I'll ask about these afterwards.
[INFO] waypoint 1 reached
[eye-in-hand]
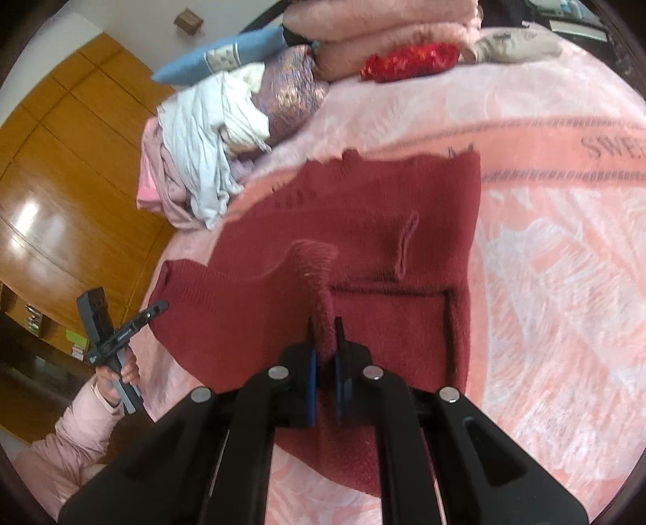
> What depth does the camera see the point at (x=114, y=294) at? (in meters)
In camera coordinates, the point at (x=114, y=294) has a depth of 1.367 meters.
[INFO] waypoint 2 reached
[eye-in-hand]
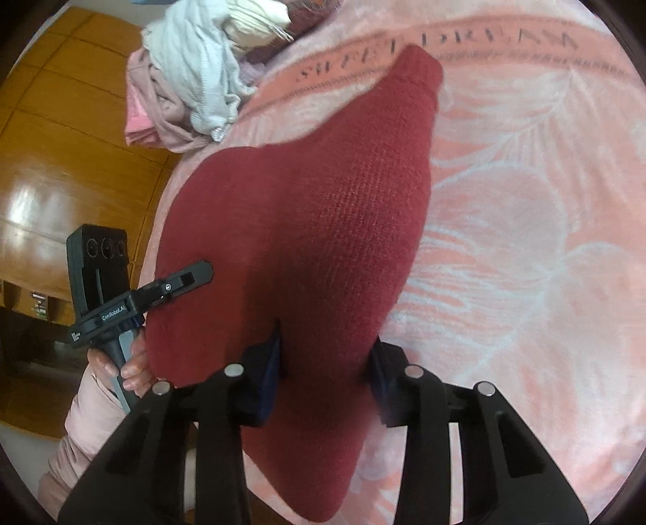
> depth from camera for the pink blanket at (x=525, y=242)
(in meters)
The estimated depth of the pink blanket at (x=525, y=242) from the camera is 0.111 meters.
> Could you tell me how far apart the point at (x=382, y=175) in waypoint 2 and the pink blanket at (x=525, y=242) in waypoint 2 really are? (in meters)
Straight-line distance, the point at (x=382, y=175) in waypoint 2 to the pink blanket at (x=525, y=242) in waypoint 2: 0.097 meters.
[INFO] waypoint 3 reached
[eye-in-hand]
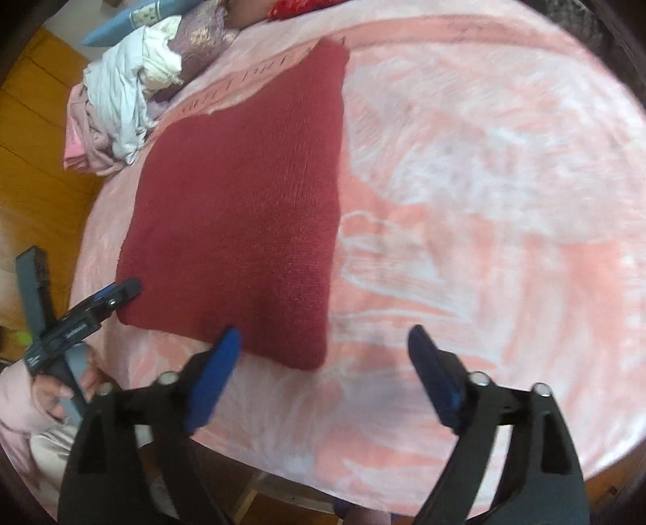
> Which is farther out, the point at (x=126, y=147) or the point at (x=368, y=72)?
Looking at the point at (x=126, y=147) and the point at (x=368, y=72), the one further back is the point at (x=126, y=147).
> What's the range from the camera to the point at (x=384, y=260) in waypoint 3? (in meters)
Along the camera's viewing axis, the point at (x=384, y=260) in waypoint 3 is 0.157 meters out.
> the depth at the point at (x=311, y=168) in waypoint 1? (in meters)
The point at (x=311, y=168) in waypoint 1 lies at roughly 0.409 meters from the camera.
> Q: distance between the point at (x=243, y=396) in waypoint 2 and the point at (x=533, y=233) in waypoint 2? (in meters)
A straight line from the point at (x=243, y=396) in waypoint 2 to the point at (x=533, y=233) in waypoint 2 would be 0.169 meters long.
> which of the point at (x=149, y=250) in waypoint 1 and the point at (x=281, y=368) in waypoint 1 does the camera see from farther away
Checking the point at (x=149, y=250) in waypoint 1 against the point at (x=281, y=368) in waypoint 1, the farther from the camera turns out to be the point at (x=149, y=250) in waypoint 1.
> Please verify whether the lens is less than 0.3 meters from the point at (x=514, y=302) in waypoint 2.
Yes.
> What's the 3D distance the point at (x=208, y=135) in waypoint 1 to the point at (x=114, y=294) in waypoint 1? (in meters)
The point at (x=208, y=135) in waypoint 1 and the point at (x=114, y=294) in waypoint 1 are 1.647 meters apart.
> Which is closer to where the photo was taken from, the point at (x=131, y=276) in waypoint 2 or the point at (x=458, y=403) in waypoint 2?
Of the point at (x=131, y=276) in waypoint 2 and the point at (x=458, y=403) in waypoint 2, the one in front from the camera's view is the point at (x=458, y=403) in waypoint 2.
